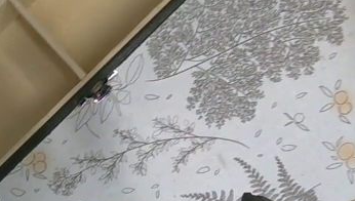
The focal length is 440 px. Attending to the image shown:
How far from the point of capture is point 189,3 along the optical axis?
0.953ft

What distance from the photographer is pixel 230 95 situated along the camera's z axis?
11.69 inches

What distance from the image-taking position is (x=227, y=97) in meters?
0.30

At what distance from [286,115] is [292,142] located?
1.8 centimetres

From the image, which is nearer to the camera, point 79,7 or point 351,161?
point 79,7

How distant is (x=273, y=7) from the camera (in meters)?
0.30

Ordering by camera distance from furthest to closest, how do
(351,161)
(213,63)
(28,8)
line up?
(351,161)
(213,63)
(28,8)

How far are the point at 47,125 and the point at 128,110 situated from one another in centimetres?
6.2

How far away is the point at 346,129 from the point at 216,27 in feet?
0.37

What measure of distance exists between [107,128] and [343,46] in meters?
0.17

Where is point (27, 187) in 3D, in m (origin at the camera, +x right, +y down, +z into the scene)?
(-0.097, 0.056, 0.271)

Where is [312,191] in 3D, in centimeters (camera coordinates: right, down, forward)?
(9.1, 6.3, 31.0)

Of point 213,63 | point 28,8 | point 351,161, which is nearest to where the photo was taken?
point 28,8

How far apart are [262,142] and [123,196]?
99 millimetres

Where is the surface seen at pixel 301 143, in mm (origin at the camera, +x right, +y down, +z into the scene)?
(82, 30, 307)

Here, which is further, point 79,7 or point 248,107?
point 248,107

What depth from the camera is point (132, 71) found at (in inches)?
11.17

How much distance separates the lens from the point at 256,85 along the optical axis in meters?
0.30

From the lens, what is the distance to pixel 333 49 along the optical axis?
0.31 meters

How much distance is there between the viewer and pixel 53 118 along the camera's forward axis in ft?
0.77

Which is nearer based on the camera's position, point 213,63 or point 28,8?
point 28,8

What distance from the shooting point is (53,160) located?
0.28 meters

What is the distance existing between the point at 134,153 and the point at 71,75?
2.53 inches
